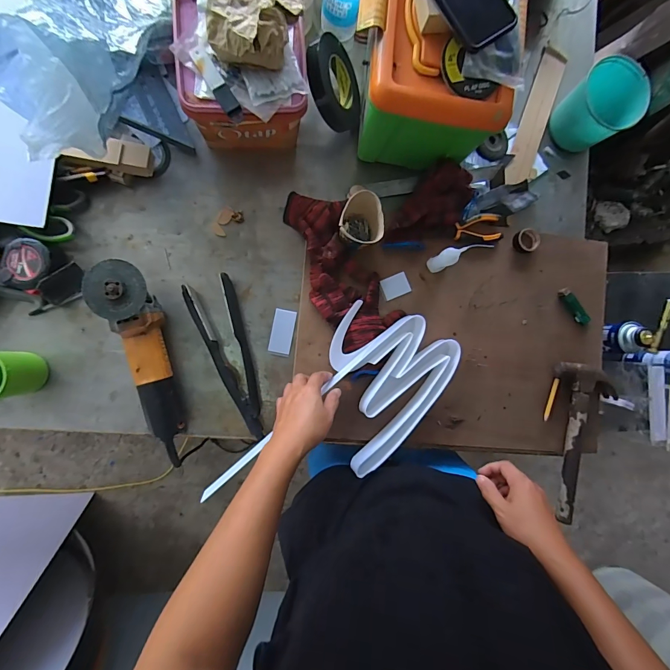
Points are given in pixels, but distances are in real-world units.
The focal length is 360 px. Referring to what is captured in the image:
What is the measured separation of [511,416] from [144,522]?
1.23m

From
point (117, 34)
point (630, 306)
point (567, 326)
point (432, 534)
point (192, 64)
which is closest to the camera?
point (432, 534)

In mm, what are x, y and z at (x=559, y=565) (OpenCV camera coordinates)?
(266, 273, 425)

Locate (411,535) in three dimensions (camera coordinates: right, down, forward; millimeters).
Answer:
(78, 205, 365)

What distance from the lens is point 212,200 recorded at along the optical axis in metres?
0.64

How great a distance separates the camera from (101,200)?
24.01 inches

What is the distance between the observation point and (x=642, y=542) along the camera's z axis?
154.8cm

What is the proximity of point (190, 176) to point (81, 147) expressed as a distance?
0.587ft

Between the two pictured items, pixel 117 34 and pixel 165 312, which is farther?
pixel 165 312

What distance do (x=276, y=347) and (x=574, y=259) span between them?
1.977 feet

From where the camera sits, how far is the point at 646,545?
60.97 inches

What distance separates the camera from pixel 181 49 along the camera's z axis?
0.52m

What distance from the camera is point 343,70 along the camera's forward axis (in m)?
0.63

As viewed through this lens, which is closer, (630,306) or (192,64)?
(192,64)

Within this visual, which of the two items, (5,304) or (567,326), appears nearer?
(5,304)

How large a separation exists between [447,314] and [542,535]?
0.37 metres

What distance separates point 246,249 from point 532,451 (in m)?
0.65

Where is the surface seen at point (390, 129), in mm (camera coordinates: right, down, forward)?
(90, -331, 577)

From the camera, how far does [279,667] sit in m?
0.23

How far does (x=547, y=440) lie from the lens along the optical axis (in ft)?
2.23

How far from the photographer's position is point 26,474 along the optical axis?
1217mm

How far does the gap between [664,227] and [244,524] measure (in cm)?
189.9

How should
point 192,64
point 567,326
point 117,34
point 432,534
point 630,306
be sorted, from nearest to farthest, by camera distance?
point 432,534 < point 117,34 < point 192,64 < point 567,326 < point 630,306
